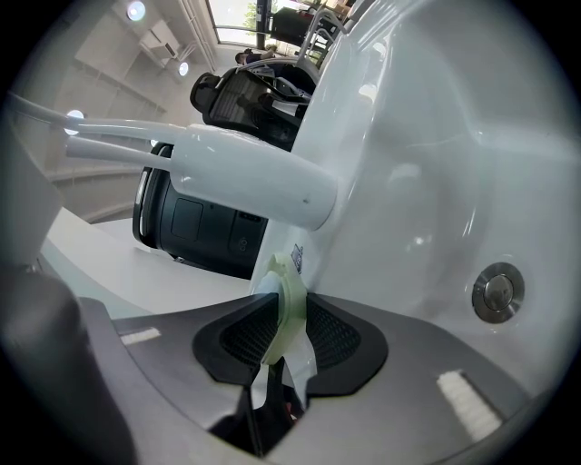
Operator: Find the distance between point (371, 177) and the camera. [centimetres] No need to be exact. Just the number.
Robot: 8
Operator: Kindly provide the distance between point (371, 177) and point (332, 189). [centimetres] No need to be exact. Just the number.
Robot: 3
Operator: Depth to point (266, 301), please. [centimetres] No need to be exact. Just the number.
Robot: 9
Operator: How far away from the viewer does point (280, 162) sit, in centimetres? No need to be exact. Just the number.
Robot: 8
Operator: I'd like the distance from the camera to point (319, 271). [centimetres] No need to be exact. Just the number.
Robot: 10
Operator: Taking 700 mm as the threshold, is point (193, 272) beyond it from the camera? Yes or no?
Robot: No.
